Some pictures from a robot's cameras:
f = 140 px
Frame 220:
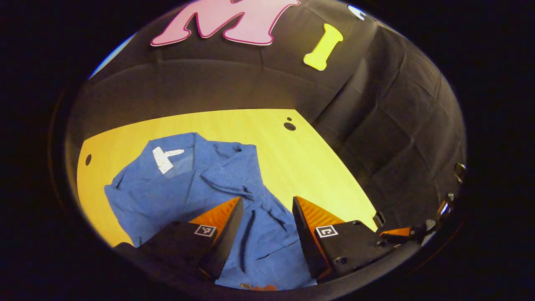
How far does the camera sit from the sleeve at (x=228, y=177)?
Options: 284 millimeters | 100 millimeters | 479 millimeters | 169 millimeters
284 millimeters
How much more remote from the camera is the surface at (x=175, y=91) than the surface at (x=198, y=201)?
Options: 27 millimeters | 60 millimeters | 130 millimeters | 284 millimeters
60 millimeters
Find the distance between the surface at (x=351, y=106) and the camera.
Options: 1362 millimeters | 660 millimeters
660 millimeters
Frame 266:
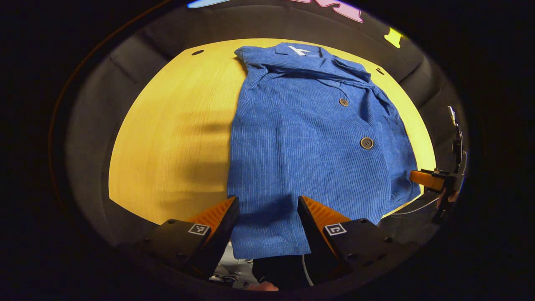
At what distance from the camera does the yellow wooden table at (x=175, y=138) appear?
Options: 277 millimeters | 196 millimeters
196 millimeters
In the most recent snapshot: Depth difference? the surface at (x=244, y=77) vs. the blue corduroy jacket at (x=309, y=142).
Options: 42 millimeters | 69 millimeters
69 millimeters
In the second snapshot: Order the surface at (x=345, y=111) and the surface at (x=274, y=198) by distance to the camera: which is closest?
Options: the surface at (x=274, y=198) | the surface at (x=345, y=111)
the surface at (x=274, y=198)
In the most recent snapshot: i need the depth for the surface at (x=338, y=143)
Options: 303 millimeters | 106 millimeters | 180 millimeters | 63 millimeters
180 millimeters
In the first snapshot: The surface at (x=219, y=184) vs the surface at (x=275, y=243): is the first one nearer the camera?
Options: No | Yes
No
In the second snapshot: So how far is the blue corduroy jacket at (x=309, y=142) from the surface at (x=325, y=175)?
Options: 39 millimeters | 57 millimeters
57 millimeters
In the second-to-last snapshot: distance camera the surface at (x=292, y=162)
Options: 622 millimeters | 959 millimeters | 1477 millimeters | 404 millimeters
404 millimeters
